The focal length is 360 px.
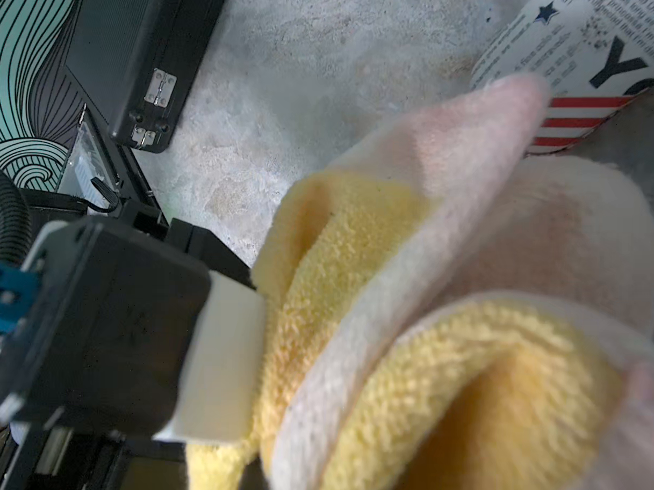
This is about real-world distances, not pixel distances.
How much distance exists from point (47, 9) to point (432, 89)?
554 millimetres

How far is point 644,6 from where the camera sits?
5.88 inches

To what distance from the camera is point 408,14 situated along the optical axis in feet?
0.80

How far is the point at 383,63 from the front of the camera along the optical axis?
252mm

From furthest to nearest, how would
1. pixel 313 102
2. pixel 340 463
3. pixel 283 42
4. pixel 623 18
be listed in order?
pixel 283 42, pixel 313 102, pixel 623 18, pixel 340 463

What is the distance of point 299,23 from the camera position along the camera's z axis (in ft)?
0.98

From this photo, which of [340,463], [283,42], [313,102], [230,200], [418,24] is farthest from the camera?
[230,200]

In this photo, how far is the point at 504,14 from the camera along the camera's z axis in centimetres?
21.0

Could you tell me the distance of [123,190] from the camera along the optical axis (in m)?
0.45

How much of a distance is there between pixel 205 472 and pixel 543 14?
21.3 centimetres

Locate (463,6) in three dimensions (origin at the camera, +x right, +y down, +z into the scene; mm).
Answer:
(83, -138, 223)

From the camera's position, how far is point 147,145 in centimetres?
38.6

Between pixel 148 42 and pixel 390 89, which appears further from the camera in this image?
pixel 148 42

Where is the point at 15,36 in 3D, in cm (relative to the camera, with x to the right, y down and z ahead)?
(-43.6, -27.2, 45.7)

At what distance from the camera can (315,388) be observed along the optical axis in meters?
0.07

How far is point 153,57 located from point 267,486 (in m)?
0.39

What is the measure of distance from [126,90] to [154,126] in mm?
44

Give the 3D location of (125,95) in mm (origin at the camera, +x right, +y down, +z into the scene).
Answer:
(-207, -143, 348)

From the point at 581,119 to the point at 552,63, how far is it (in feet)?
0.09

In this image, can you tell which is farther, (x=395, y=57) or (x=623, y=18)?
(x=395, y=57)

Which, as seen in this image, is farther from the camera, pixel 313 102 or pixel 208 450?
pixel 313 102

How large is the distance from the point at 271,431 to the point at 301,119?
0.843 ft

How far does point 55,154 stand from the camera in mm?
587
